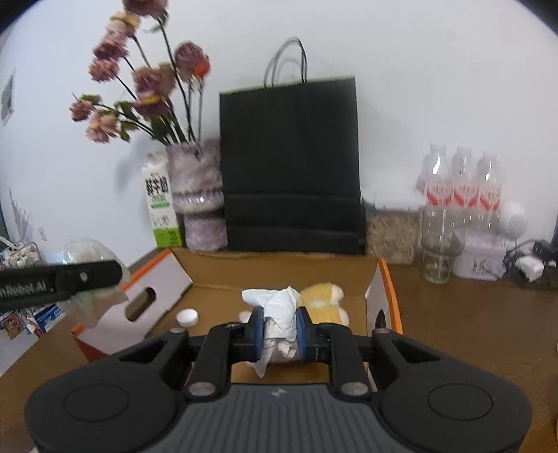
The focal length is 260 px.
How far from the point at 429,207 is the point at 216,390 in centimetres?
46.6

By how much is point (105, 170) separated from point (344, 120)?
2.530 ft

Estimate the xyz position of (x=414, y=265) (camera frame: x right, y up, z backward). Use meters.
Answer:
(0.253, -0.026, -0.442)

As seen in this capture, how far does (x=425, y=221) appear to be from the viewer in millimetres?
396

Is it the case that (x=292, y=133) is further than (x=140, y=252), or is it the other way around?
(x=140, y=252)

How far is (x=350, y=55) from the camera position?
396 millimetres

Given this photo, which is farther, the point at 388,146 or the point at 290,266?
the point at 388,146

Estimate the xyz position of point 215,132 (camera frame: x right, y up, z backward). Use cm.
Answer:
(-15.0, 27.7, -54.6)

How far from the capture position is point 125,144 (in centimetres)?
63.9

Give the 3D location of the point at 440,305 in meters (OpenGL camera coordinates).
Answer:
(0.241, -0.080, -0.329)

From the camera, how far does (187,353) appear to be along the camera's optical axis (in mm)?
85

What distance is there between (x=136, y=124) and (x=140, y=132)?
0.730 ft

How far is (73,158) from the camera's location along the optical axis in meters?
0.728

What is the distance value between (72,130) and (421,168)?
1151 mm

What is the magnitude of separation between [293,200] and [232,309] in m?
0.216

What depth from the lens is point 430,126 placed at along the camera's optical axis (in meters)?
0.413

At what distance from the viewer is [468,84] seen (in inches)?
13.30

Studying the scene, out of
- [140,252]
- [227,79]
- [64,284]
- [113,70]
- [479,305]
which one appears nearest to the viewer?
[64,284]

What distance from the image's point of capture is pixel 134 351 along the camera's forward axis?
7.2 centimetres

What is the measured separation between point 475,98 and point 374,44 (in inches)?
9.35

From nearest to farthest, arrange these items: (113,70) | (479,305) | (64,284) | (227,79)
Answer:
(64,284) < (479,305) < (113,70) < (227,79)

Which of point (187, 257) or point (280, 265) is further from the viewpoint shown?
point (187, 257)

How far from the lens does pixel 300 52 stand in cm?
42.1
